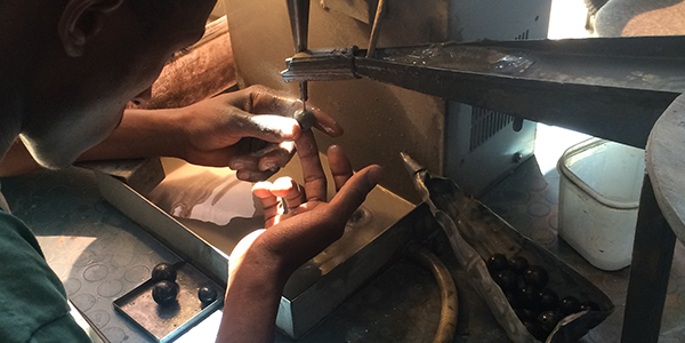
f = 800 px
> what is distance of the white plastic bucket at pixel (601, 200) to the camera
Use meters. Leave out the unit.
1.187
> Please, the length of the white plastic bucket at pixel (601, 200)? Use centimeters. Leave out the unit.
20.0
